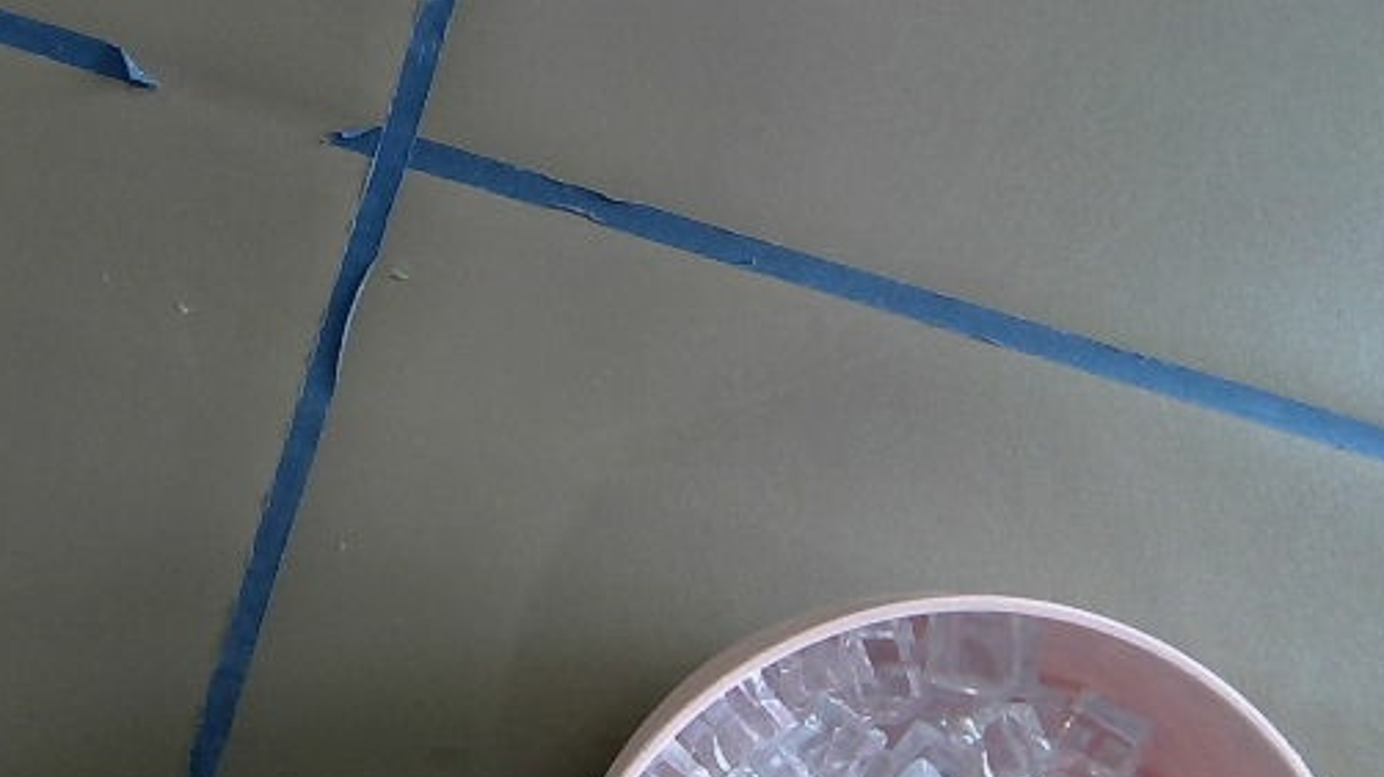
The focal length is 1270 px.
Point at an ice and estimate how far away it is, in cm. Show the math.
Position in the image: (977, 651)
Endpoints: (927, 654), (1038, 654)
Size in pixels = 1038 − 927 = 111 px
True size ≈ 2.8 cm
Depth = focal length × true size ÷ size in pixels = 1270 × 2.8 ÷ 111 = 32.0 cm
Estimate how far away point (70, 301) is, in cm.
38.1
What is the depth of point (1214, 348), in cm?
39.8
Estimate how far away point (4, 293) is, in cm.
38.0
